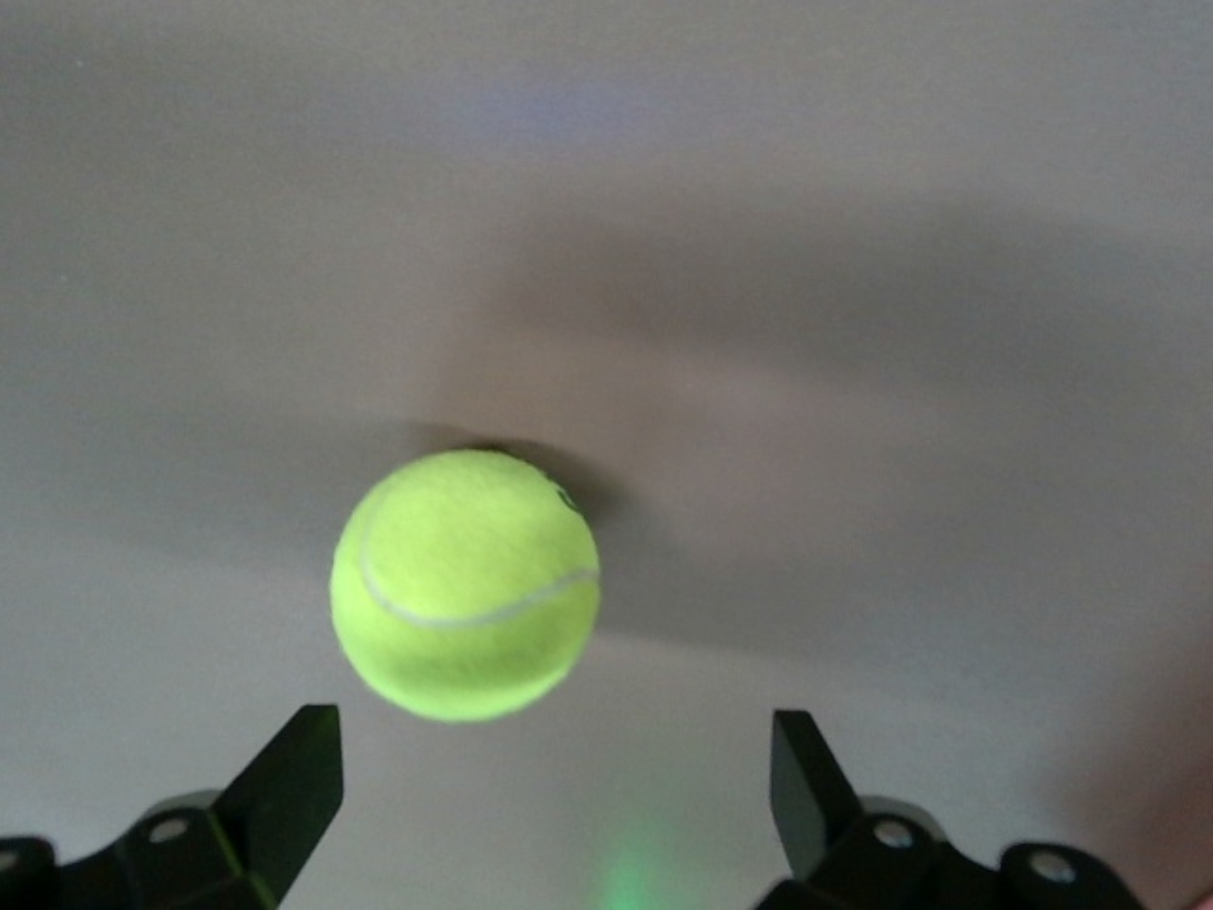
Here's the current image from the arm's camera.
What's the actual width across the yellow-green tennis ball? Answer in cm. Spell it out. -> six centimetres
